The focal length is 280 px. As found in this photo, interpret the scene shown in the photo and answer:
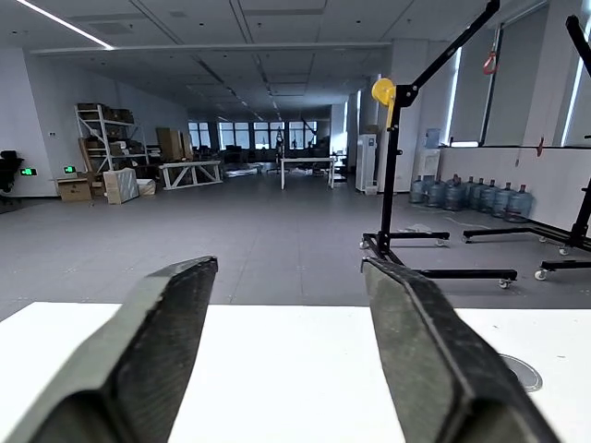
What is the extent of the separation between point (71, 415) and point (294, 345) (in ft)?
1.138

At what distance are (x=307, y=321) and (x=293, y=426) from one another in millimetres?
165

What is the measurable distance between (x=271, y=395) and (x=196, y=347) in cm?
25.6

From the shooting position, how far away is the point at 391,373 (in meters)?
0.075

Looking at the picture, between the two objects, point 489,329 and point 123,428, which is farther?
point 489,329

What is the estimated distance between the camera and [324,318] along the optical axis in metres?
0.426

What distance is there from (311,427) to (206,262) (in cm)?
24.9

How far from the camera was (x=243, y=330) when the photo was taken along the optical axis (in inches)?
15.87

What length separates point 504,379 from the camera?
0.050m

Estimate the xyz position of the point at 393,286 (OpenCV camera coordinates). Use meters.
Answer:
(0.027, 0.012, 0.076)

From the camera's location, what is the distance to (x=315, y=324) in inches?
16.29

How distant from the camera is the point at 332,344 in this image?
0.371 meters

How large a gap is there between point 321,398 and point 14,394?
1.116ft

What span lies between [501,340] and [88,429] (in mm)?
460

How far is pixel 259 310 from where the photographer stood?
1.478 ft

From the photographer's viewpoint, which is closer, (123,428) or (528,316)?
(123,428)

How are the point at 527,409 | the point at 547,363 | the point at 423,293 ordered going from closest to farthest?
the point at 527,409 → the point at 423,293 → the point at 547,363

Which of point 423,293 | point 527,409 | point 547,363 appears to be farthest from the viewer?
point 547,363

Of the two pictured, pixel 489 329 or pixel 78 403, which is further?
pixel 489 329

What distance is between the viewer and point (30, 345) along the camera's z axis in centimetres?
38.1

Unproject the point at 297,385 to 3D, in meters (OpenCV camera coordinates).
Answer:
(0.002, 0.160, 0.311)

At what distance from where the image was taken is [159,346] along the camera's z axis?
2.46 inches

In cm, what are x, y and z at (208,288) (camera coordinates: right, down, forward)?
(-2.8, 1.5, 8.9)
